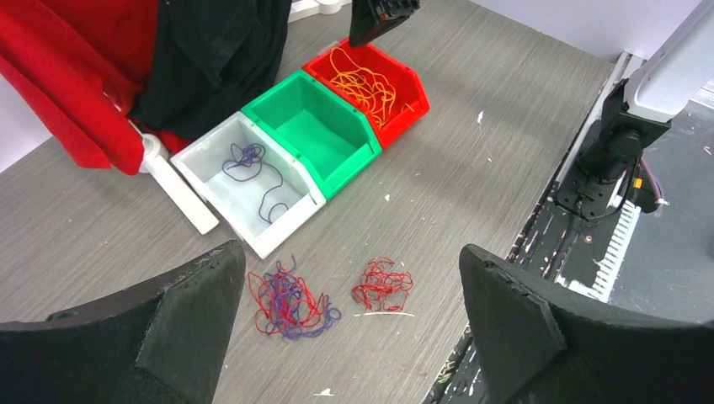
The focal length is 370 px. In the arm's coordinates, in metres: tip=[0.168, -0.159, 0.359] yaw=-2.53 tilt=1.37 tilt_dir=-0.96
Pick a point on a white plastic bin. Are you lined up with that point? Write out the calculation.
White plastic bin: pixel (234, 197)
Spot straight below the gripper: (353, 352)
Offset right in the image ≈ -0.181 m
Offset up in the image ≈ 0.217 m
Image right, in the arm's axes = (cos(yaw), sin(yaw)) = (cos(-2.53), sin(-2.53)) = (-0.819, -0.574)
Image up, in the arm's axes = (-sin(yaw), cos(yaw)) = (0.574, -0.819)
Move = offset right · image right + offset up · image up = -0.181 · (-0.819, -0.574) + 0.217 · (0.574, -0.819) = (0.273, -0.074) m
Goal = tip + move = (0.168, -0.159) + (0.273, -0.074) = (0.441, -0.233) m
Distance to move = √(0.273² + (-0.074)²) = 0.283 m
Lined up (within 0.02 m)? 0.283 ≥ 0.02, so no
